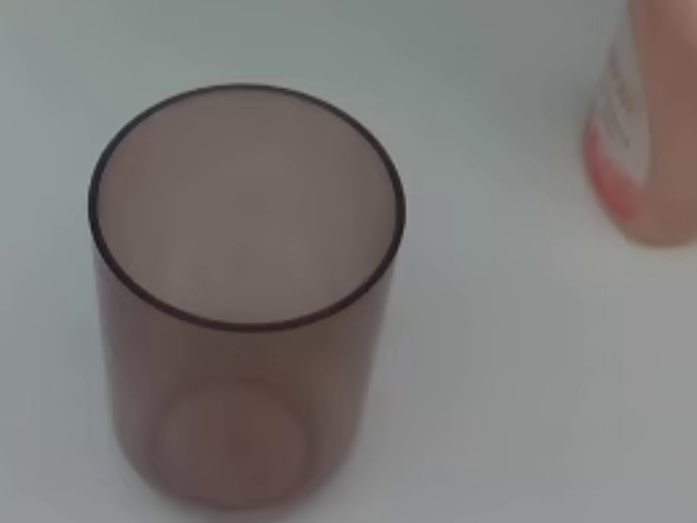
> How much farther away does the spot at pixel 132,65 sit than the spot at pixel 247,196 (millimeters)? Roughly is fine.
~111 millimetres
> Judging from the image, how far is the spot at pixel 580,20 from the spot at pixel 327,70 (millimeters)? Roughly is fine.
~88 millimetres
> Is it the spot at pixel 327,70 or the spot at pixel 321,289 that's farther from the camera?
the spot at pixel 327,70
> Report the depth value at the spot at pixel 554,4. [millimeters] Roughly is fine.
~542 millimetres
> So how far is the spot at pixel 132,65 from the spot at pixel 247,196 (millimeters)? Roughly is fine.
~128 millimetres
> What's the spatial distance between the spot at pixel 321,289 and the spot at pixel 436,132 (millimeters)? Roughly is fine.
~118 millimetres
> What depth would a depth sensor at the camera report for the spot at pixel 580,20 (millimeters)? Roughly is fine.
~538 millimetres
